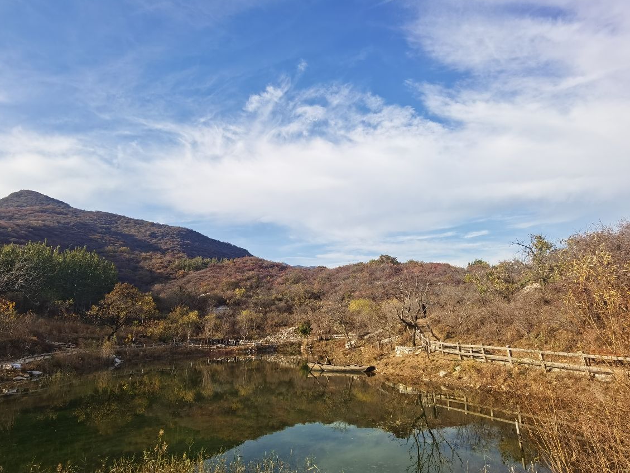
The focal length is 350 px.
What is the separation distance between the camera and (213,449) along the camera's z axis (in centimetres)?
1435

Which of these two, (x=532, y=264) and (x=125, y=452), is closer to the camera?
(x=125, y=452)

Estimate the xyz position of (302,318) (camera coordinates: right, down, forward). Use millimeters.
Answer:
(-2182, 13742, 57886)

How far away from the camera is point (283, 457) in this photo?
44.8ft

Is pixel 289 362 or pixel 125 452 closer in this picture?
pixel 125 452

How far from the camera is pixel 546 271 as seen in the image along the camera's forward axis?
28186 mm

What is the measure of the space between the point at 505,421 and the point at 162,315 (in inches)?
2091

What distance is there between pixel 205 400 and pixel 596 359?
73.7 ft

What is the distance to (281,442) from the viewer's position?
51.0ft

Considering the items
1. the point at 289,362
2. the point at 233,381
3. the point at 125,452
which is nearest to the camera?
the point at 125,452

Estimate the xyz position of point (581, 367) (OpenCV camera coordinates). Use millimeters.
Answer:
(13525, 6709, 18012)

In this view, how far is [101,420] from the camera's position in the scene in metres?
17.7

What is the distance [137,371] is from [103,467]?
24.9m

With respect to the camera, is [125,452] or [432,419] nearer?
[125,452]

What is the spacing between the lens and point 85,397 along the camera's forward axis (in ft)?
74.0

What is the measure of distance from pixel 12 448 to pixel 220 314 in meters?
47.3

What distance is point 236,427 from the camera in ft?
57.7

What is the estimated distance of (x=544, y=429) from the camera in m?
9.79

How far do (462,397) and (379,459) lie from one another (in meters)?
9.96

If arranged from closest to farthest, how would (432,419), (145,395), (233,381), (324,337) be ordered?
(432,419) → (145,395) → (233,381) → (324,337)

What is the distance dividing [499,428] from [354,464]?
6.97 meters

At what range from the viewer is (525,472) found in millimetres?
11033

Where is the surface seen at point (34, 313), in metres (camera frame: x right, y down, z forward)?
(-37.64, 10.43, 46.04)
